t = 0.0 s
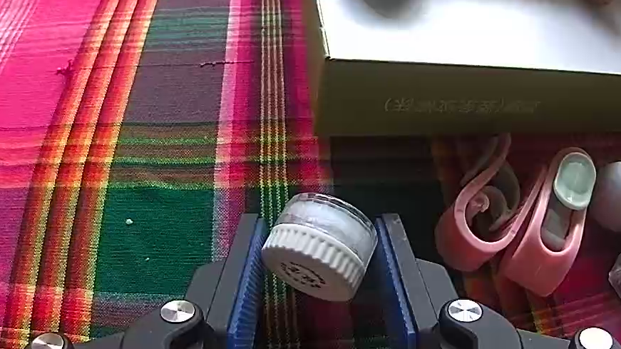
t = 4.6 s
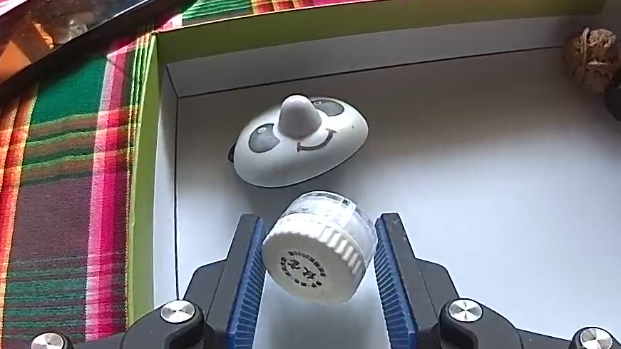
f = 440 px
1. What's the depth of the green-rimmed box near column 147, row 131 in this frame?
12.6 cm
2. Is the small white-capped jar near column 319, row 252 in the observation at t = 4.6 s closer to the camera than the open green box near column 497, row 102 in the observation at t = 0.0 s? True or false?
True
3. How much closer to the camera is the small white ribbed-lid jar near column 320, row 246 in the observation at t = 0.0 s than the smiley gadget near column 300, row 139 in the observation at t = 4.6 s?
3.3 cm
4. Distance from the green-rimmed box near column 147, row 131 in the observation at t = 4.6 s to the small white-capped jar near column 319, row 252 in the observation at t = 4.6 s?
6.4 cm
